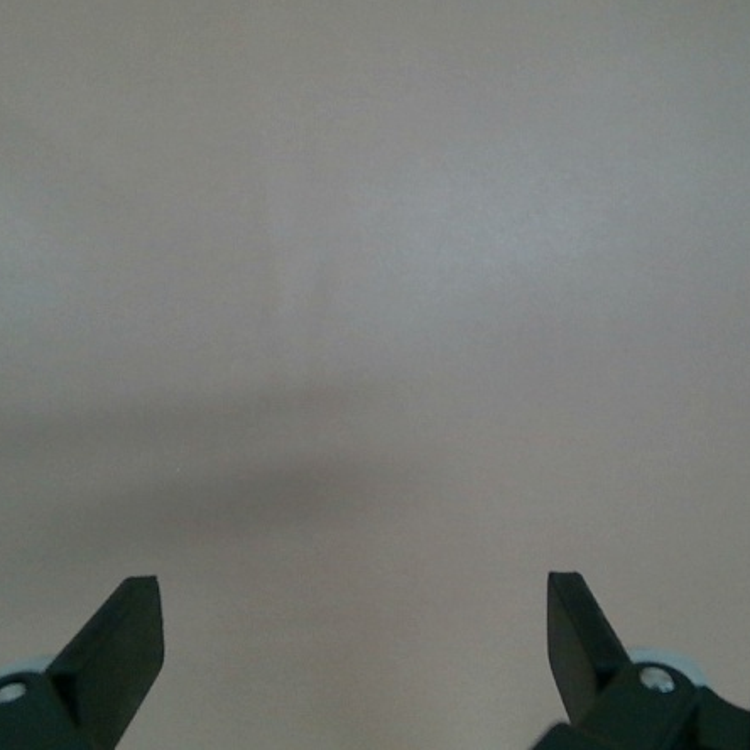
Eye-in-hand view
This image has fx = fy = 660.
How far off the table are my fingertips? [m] 0.453 m
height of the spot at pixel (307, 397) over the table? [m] 0.000 m
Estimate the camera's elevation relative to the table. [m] 0.612 m
